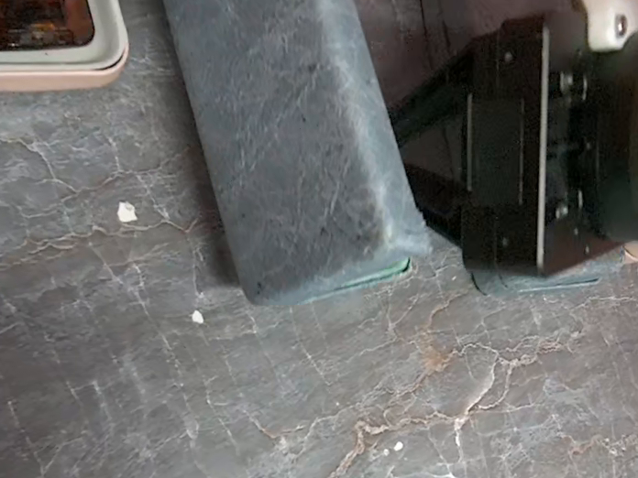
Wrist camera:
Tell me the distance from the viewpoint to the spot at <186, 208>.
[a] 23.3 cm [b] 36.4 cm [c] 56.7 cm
[a] 23.3 cm
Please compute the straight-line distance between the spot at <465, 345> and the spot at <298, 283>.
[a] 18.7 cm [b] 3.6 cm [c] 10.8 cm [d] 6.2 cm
[c] 10.8 cm
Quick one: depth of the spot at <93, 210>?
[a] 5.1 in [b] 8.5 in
[b] 8.5 in
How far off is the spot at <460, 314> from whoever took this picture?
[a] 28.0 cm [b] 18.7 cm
[a] 28.0 cm
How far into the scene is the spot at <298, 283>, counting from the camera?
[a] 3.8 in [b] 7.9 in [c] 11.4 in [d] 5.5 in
[b] 7.9 in
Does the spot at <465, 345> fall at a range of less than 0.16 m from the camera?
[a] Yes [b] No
[b] No
